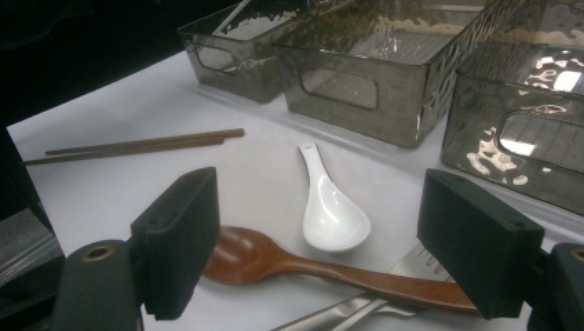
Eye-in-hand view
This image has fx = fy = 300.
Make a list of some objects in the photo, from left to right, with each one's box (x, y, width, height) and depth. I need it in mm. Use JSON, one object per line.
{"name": "wooden chopstick", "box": [22, 137, 203, 29], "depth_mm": 317}
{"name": "wooden chopstick", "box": [45, 128, 200, 28], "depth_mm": 315}
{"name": "transparent gray plastic bin", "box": [178, 0, 165, 103], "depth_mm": 337}
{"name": "brown wooden spoon", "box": [204, 226, 274, 88], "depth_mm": 189}
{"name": "transparent gray plastic bin", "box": [274, 0, 248, 148], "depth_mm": 223}
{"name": "white ceramic spoon", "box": [299, 142, 72, 110], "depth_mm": 198}
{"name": "transparent gray plastic bin", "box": [441, 0, 143, 215], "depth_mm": 174}

